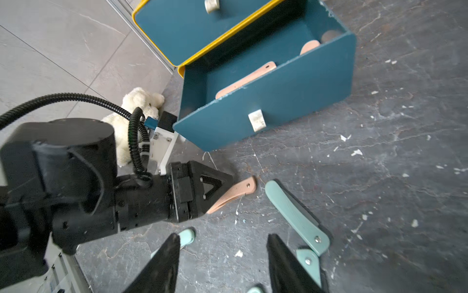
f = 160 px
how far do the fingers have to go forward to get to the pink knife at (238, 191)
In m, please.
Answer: About 0.145 metres.
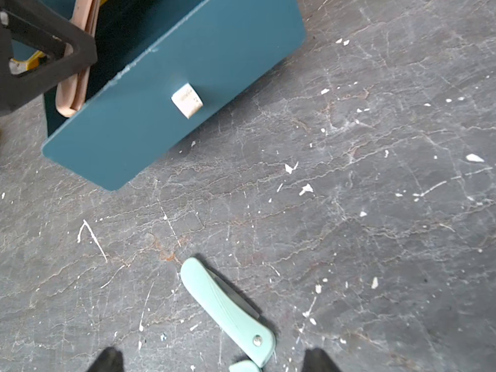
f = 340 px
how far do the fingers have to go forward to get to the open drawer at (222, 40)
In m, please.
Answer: About 0.181 metres.
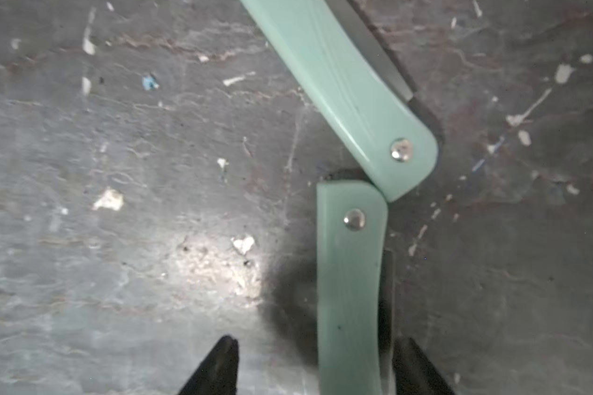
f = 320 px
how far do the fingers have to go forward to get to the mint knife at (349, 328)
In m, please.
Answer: About 0.008 metres.
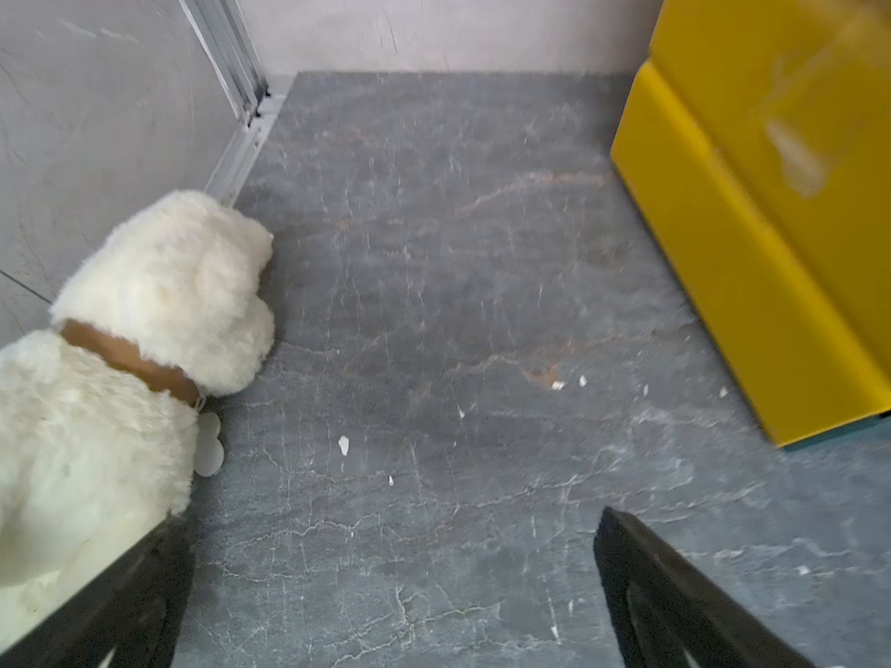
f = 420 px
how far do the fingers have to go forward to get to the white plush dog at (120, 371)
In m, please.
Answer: About 0.101 metres.
